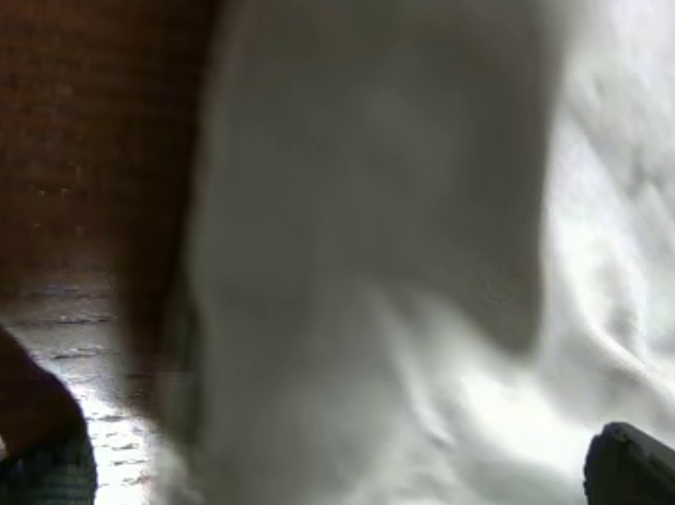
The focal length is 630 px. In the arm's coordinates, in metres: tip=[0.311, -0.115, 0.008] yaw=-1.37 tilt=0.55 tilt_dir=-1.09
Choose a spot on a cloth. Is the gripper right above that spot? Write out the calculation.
Cloth: at (670, 43)
Spot straight below the gripper: (275, 391)
Gap right in the picture ≈ 0.096 m
Gap up in the picture ≈ 0.060 m
Picture right, in the arm's axes = (cos(yaw), sin(yaw)) = (cos(-1.37), sin(-1.37)) = (0.199, -0.980)
Picture up, in the arm's axes = (-sin(yaw), cos(yaw)) = (0.980, 0.199)
Move = gap right * picture right + gap up * picture up = 0.096 * (0.199, -0.980) + 0.060 * (0.980, 0.199) = (0.078, -0.082) m
Goal = tip + move = (0.311, -0.115) + (0.078, -0.082) = (0.389, -0.197) m
Length of the move = sqrt(0.078^2 + (-0.082)^2) = 0.113 m
Lined up (within 0.02 m)? 0.113 >= 0.02, so no
